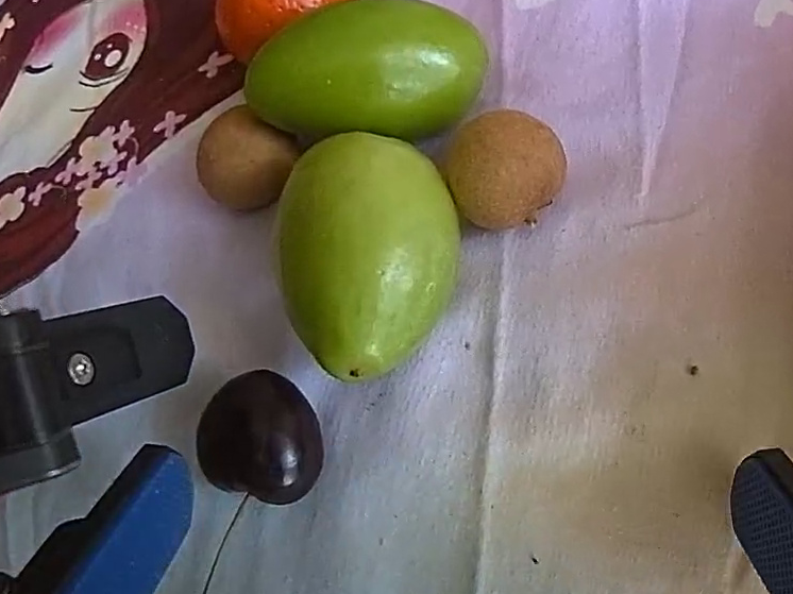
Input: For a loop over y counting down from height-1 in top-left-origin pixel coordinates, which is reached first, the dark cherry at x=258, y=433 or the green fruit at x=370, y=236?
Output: the dark cherry
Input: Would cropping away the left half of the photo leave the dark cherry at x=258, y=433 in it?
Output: no
